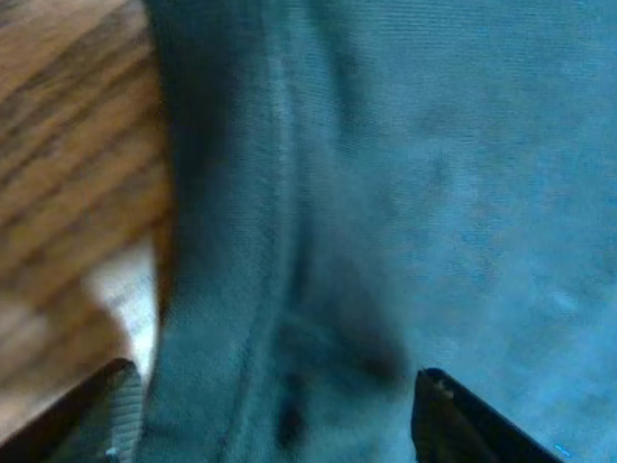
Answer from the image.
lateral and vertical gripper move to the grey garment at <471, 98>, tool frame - right: 4 cm and up: 5 cm
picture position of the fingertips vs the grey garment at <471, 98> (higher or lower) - lower
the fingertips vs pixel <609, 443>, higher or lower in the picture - higher
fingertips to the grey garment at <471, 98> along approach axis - 3 cm
